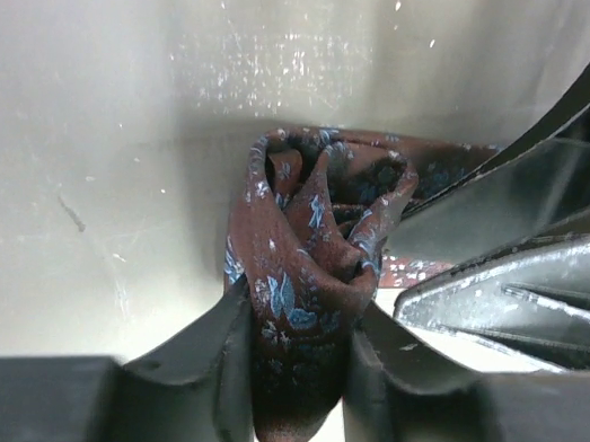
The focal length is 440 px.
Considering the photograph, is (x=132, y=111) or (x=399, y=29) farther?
(x=399, y=29)

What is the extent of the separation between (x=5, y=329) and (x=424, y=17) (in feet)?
0.591

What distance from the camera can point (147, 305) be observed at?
158mm

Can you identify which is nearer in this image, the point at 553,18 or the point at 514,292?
the point at 514,292

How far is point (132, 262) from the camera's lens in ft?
0.492

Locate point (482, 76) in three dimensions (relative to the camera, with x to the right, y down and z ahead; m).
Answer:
(0.078, -0.061, 0.183)

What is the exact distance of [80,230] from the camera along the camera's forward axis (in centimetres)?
13.9

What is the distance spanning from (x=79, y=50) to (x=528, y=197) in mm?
160

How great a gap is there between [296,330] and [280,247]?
2.0cm

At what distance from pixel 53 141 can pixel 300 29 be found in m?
0.084

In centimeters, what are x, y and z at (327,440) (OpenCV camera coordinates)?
(1.8, 11.8, 23.4)

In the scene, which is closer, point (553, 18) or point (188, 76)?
point (188, 76)

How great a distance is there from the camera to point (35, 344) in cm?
14.6

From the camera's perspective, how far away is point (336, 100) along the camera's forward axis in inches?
6.29

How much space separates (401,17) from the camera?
6.21 inches

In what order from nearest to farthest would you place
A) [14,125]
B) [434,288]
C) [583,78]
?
[14,125]
[434,288]
[583,78]

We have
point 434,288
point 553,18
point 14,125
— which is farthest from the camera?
point 553,18

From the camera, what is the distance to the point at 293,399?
0.354ft

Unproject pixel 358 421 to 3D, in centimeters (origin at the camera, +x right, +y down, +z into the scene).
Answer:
(1.2, 3.7, 8.1)

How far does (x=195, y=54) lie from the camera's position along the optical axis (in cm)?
13.4

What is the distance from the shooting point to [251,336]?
104 mm

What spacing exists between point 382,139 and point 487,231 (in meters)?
0.056

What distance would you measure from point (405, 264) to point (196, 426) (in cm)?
14.8
